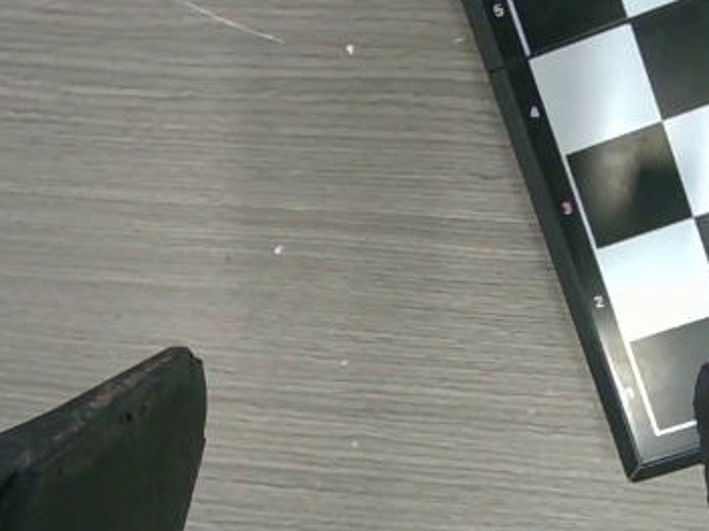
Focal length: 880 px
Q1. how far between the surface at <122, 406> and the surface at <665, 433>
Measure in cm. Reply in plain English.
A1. Approximately 20.6 cm.

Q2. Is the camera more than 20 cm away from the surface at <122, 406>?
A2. Nope

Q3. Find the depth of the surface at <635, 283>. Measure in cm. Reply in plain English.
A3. 26.9 cm, roughly.

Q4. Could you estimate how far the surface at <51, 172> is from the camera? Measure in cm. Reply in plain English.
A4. Depth: 32.4 cm.

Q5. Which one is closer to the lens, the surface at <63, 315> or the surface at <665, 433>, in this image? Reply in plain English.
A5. The surface at <665, 433> is in front.

